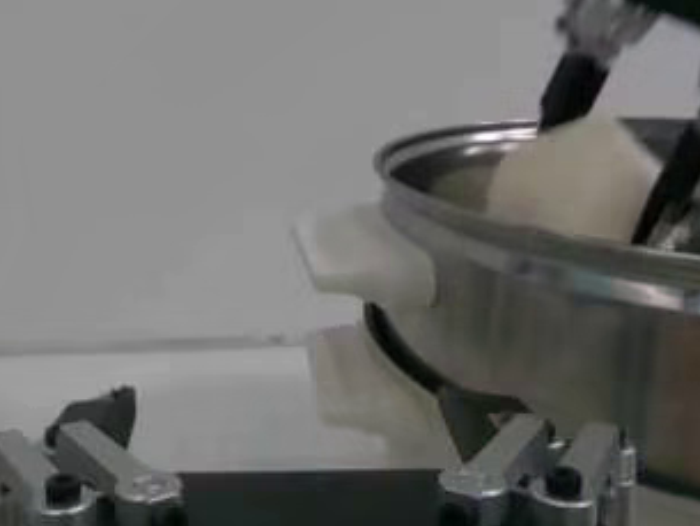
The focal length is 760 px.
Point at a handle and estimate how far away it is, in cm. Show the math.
Location: (368, 265)
Edges: (304, 257), (430, 257)
Size in pixels = 430 − 304 = 126 px
Actual size ≈ 5.0 cm
Depth = focal length × actual size / size in pixels = 760 × 5.0 / 126 = 30.2 cm
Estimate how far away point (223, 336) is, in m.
0.672
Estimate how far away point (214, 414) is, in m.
0.559
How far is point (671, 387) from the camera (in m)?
0.214
